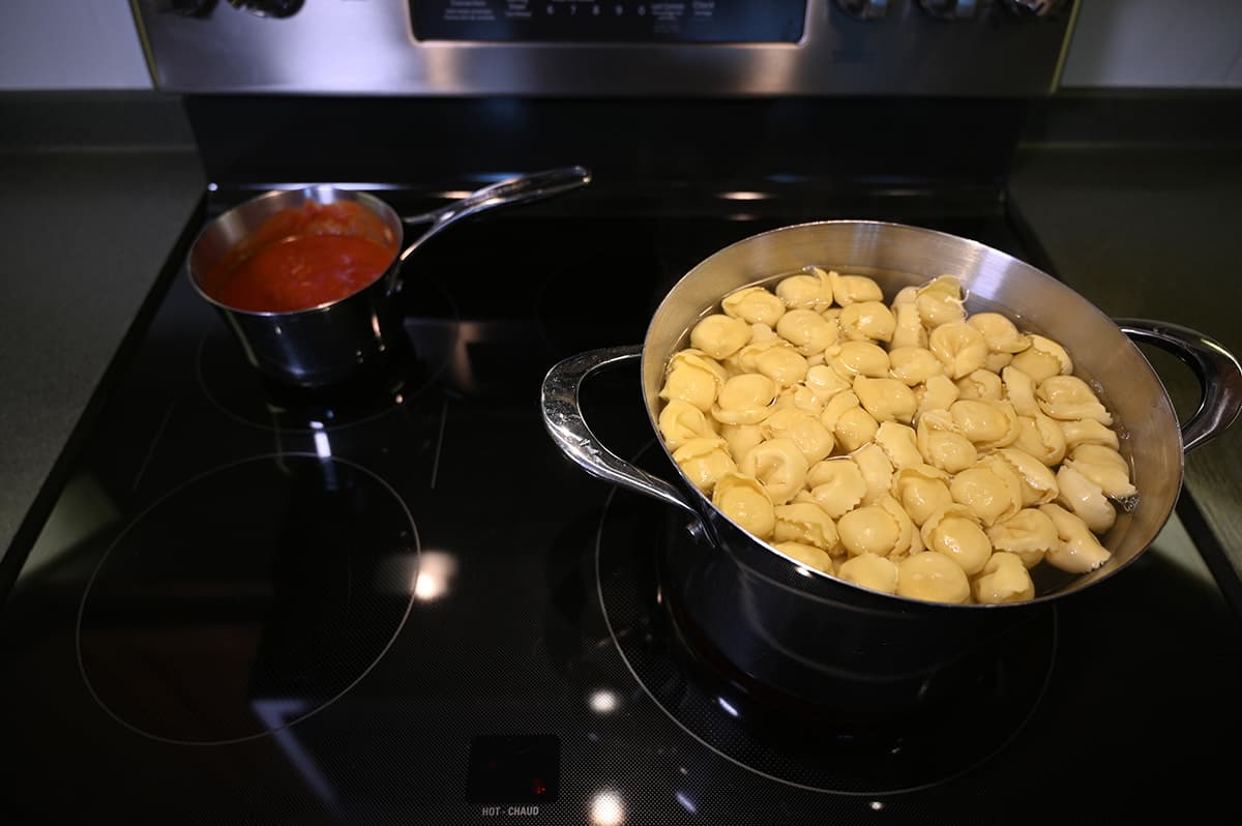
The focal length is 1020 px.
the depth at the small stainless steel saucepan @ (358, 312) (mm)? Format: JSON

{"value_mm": 639}

